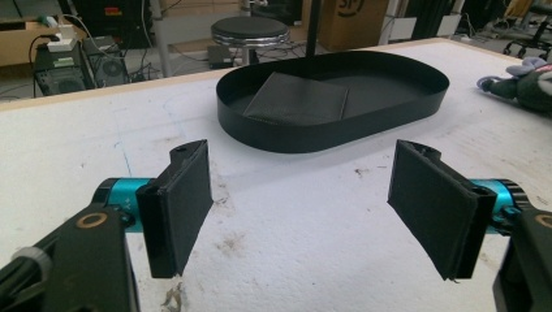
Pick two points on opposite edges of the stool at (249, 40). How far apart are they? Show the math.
Actual size ≈ 29.6 cm
Edges: (214, 40), (288, 40)
Size in the image = 288 - 214 = 74 px
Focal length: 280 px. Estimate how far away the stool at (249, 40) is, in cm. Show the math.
Distance from the camera = focal length × actual size / size in the image = 280 × 29.6 / 74 = 112.0 cm
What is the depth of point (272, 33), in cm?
110.3
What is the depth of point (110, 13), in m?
2.202
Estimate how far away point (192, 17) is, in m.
1.693
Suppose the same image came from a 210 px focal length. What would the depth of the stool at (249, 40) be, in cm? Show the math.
Distance from the camera = focal length × actual size / size in the image = 210 × 29.6 / 74 = 84.0 cm
